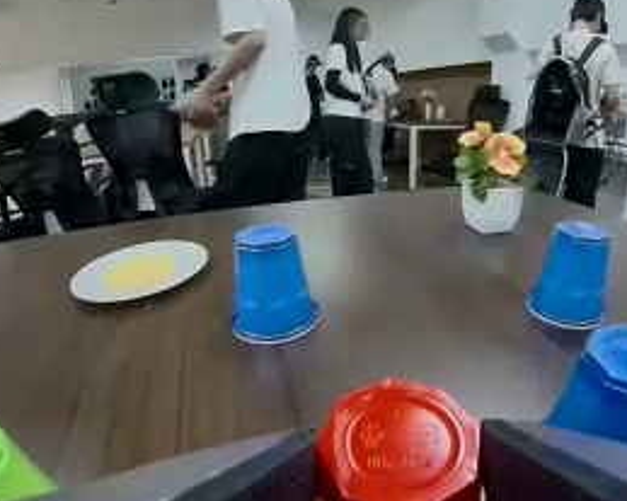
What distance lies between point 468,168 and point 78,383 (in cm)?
47.1

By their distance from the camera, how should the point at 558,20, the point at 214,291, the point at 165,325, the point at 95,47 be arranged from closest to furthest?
the point at 165,325 < the point at 214,291 < the point at 558,20 < the point at 95,47

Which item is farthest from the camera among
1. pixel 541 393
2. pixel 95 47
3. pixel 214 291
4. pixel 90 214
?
pixel 95 47

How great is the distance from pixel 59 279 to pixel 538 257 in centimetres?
58.5

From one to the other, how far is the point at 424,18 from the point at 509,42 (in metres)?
1.493

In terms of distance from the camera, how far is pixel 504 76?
111.31 inches

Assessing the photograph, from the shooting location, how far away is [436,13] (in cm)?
349.6

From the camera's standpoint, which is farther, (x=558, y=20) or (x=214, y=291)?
(x=558, y=20)

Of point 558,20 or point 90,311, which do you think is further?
point 558,20

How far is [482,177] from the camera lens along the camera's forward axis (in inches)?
17.05

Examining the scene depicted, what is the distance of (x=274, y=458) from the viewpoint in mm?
97

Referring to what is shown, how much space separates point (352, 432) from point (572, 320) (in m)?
0.247

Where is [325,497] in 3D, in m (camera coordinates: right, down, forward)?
(0.001, 0.077, 0.103)

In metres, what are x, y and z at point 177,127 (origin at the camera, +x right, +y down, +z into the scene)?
(-0.641, -0.563, 1.660)

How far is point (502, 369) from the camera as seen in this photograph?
22.8 cm

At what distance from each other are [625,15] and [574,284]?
277.4cm

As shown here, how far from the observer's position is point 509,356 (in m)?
0.237

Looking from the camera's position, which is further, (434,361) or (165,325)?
(165,325)

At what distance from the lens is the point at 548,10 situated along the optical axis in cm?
217.6

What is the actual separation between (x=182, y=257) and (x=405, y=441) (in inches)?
15.38

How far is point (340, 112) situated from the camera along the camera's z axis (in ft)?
7.743

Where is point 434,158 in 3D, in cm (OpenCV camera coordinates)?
(134.7, -105.5, 391.1)

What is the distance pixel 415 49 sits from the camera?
13.125ft
